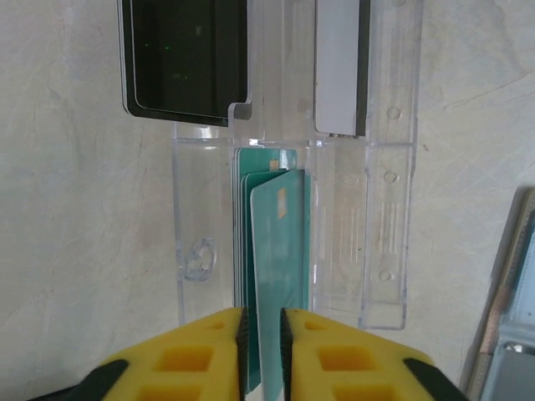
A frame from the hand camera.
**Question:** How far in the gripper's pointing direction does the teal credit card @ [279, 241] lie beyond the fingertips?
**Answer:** Only counting the approach direction, the teal credit card @ [279, 241] is forward of the fingertip plane by 43 millimetres.

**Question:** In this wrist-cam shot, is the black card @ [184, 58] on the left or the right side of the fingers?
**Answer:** Relative to the end effector, the black card @ [184, 58] falls on the left.

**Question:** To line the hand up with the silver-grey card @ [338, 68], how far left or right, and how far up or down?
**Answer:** Along its own axes, the gripper should go toward the silver-grey card @ [338, 68] by 31 millimetres to the right and 63 millimetres up.

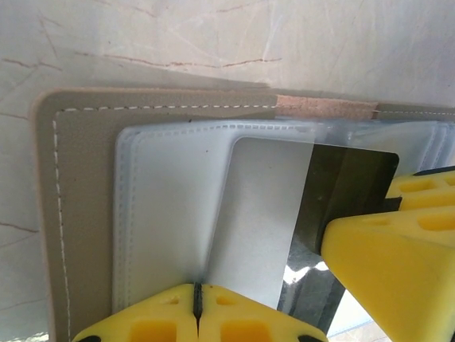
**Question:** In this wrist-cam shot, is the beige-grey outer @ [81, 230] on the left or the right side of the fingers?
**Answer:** Relative to the end effector, the beige-grey outer @ [81, 230] falls on the left.

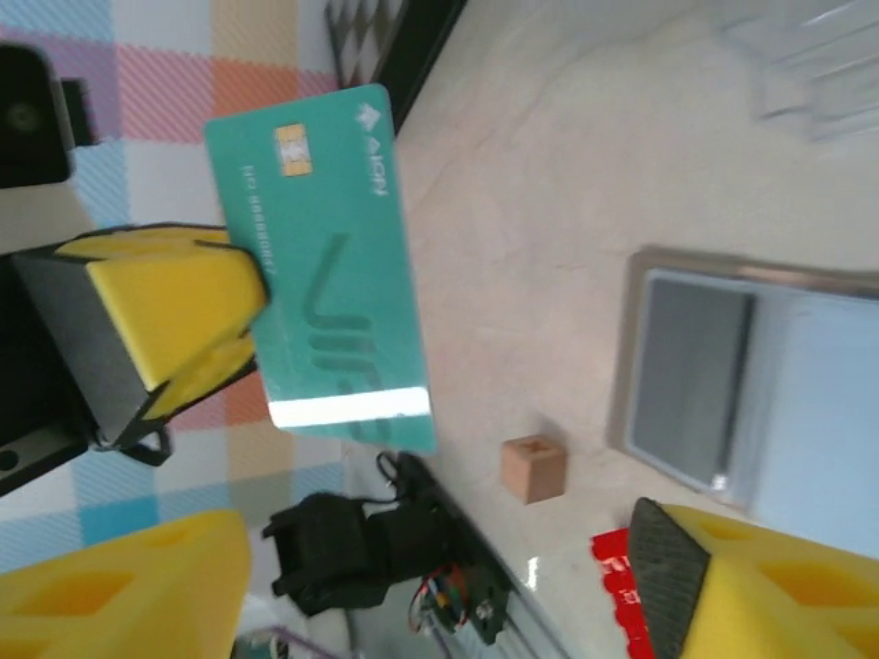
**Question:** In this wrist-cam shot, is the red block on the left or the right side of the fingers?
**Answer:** Relative to the end effector, the red block falls on the right.

